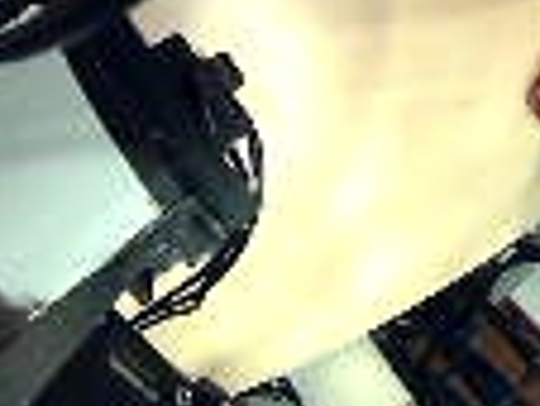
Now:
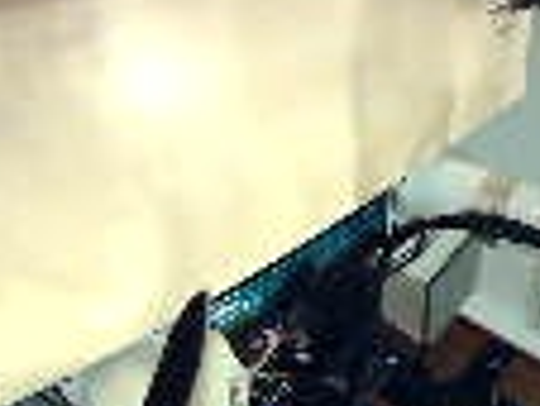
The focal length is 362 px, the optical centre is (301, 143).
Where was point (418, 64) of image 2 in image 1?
out of view
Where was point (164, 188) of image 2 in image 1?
[455, 223]
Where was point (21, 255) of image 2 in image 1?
[339, 284]
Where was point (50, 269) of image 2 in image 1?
[351, 291]
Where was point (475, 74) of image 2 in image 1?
out of view
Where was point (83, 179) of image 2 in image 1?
[416, 221]
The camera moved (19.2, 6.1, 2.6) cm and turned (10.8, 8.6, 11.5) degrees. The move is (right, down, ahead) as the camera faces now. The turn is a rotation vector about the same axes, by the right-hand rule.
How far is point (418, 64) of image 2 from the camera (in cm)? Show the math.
Match in image 1: out of view, so can't triangulate
Depth ≈ 39.8 cm
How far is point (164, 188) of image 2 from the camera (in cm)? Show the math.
Match in image 1: (455, 223)
Lens distortion: too large to triangulate
Depth ≈ 24.4 cm
